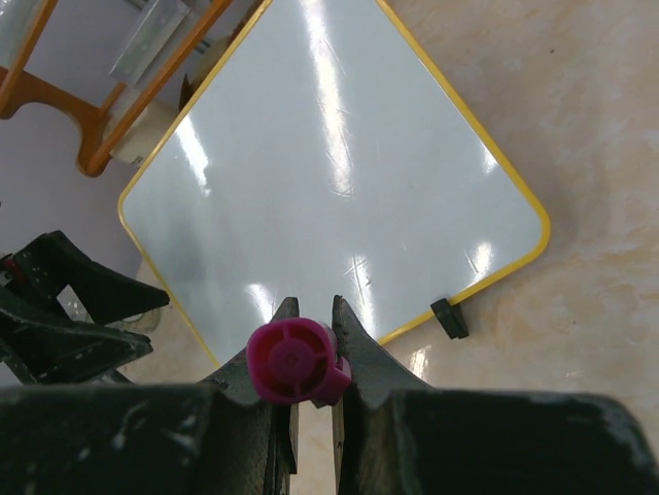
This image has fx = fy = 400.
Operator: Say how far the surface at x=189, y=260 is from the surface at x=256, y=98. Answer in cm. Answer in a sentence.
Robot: It's about 17.1 cm.
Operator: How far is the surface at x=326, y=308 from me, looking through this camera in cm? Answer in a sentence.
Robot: The surface at x=326, y=308 sits about 35.8 cm away.
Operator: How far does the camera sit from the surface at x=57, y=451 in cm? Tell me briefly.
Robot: Looks like 3.1 cm.
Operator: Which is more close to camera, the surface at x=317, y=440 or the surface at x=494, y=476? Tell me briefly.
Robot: Going with the surface at x=494, y=476.
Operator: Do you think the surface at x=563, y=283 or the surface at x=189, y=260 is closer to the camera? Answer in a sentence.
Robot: The surface at x=563, y=283 is the nearer one.
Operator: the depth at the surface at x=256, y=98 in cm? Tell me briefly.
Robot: Around 35.1 cm.
